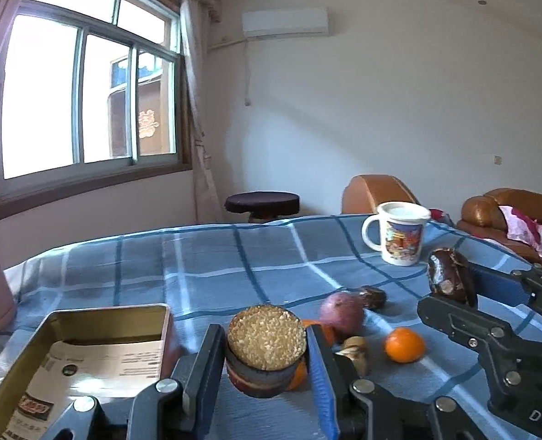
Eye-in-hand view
Depth estimate for the small orange mandarin at column 405, row 346, please. It's about 21.9 cm away.
Depth estimate for the reddish-purple round fruit at column 342, row 310, please. It's about 25.6 cm away.
Depth estimate for pixel column 72, row 339, please. It's about 24.0 cm away.
Depth estimate for the blue-and-grey checked cloth at column 213, row 264, please. It's about 43.1 cm away.
Depth estimate for pixel column 148, row 351, please. It's about 24.2 cm away.
Depth estimate for pixel column 205, row 408, please. It's about 6.8 cm away.
Pixel column 398, row 141 or pixel column 194, row 335, which one's closer? That would be pixel column 194, row 335.
